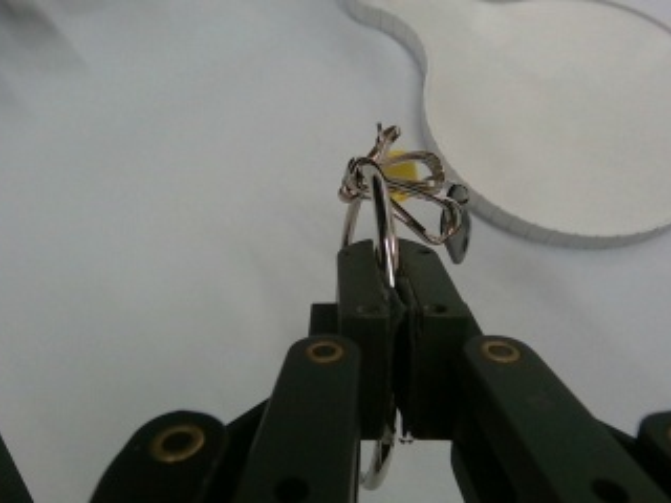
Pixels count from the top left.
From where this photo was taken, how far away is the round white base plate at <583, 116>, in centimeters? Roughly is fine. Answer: 25 centimeters from the camera.
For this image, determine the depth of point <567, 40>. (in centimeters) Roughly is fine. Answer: Around 27 centimeters.
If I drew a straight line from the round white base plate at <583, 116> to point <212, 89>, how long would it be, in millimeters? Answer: Somewhere around 222 millimeters.
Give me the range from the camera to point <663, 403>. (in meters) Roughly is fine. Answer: About 0.21 meters.
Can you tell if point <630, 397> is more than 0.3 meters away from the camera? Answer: No
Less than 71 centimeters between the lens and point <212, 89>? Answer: Yes
